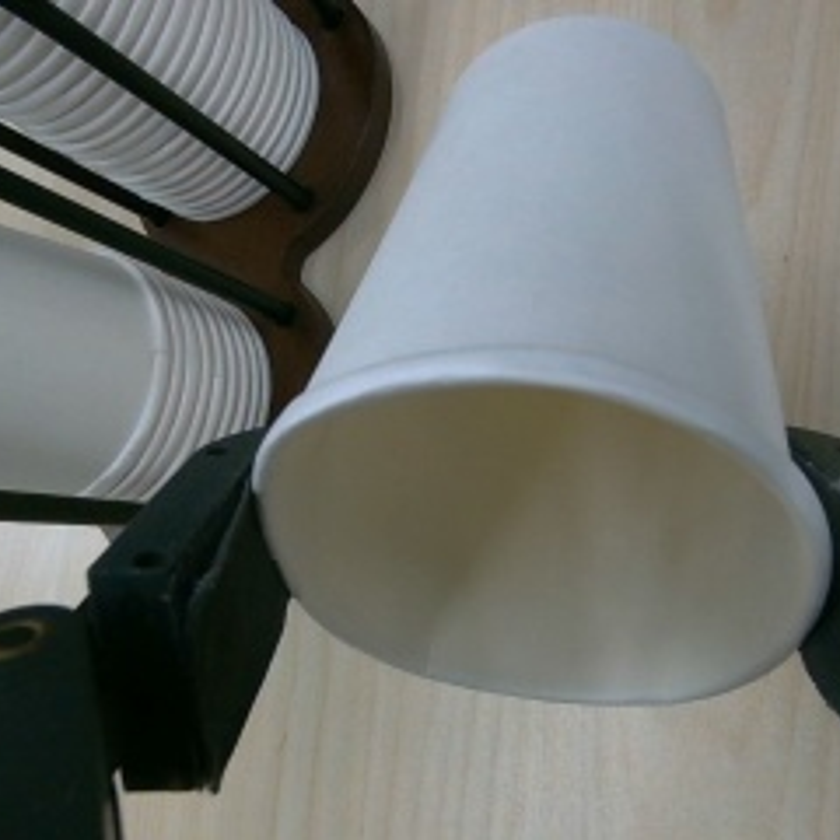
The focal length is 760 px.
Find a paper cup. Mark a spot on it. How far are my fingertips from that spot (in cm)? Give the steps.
Where the fingertips would meet: pixel (527, 470), depth ≈ 11.4 cm
Paper cup: pixel (547, 558), depth ≈ 11.3 cm
Forward = object depth − fingertip depth = 11.3 − 11.4 = -0.1 cm
Right of the fingertips ≈ 0.3 cm
Down from the fingertips ≈ 1.3 cm
Distance = √(forward² + right² + down²) = √((-0.1)² + 0.3² + 1.3²) = 1.3 cm
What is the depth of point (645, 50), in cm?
12.3
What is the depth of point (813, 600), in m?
0.08
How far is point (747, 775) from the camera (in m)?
0.17
